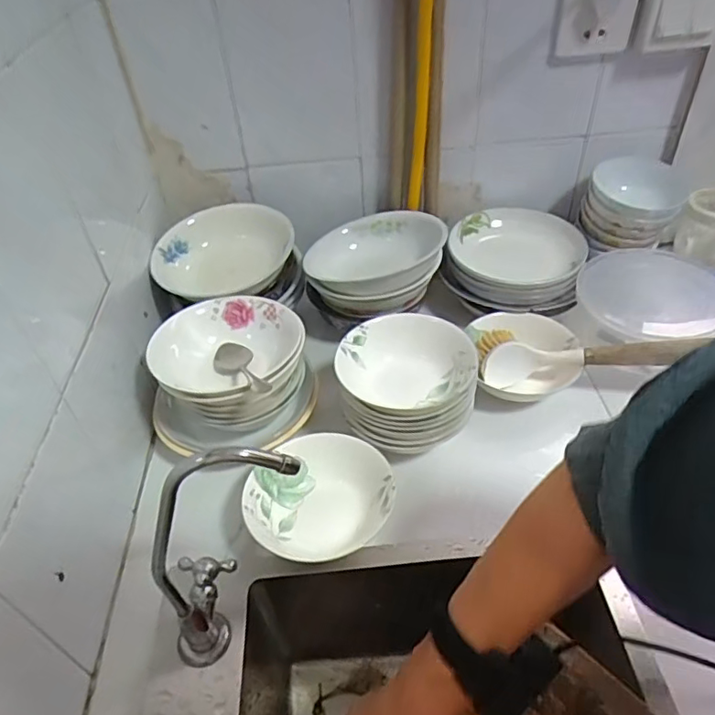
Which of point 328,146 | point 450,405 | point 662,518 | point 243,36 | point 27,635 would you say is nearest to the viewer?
point 662,518

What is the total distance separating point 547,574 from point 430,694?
117 millimetres

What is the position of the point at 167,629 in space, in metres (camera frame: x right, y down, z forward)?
(-0.162, 0.231, 0.471)

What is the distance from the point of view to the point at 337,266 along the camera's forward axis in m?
0.725

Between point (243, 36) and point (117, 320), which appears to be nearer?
point (117, 320)

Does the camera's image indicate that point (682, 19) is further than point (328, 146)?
No

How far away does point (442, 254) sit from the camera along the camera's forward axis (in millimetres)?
690

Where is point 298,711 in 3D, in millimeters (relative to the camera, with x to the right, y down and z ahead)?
(-62, 374, 585)

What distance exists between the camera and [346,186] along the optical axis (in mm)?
774

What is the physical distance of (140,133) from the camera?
697 millimetres

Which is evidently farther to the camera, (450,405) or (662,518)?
(450,405)

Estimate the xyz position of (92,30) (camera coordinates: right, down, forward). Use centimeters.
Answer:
(-27.1, -33.4, 57.2)

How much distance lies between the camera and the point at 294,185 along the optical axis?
30.50 inches

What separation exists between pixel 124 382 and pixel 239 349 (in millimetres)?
123

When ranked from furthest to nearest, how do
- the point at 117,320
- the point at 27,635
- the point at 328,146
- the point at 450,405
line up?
the point at 328,146
the point at 117,320
the point at 450,405
the point at 27,635

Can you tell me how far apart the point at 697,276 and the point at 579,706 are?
539 mm

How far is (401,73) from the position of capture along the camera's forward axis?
67.5 cm

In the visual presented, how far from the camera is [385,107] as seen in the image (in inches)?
27.76

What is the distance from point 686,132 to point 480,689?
0.686 m

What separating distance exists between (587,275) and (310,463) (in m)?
0.404

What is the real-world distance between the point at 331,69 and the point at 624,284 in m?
0.444

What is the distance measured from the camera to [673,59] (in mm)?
667

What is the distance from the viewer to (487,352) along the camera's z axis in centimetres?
63.5
